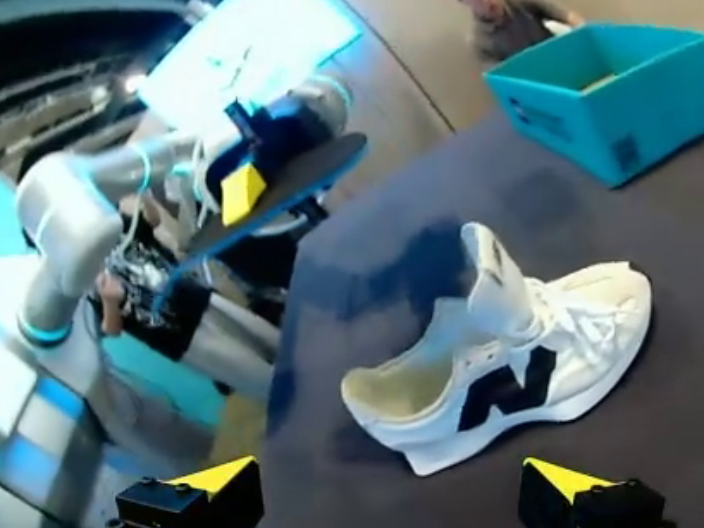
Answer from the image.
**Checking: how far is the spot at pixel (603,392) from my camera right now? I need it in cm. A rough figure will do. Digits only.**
23

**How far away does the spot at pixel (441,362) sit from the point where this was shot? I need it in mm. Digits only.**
309

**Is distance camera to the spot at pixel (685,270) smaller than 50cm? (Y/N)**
Y.

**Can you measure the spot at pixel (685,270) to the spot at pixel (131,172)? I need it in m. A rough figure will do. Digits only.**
0.78

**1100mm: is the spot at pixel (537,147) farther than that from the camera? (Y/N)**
N.

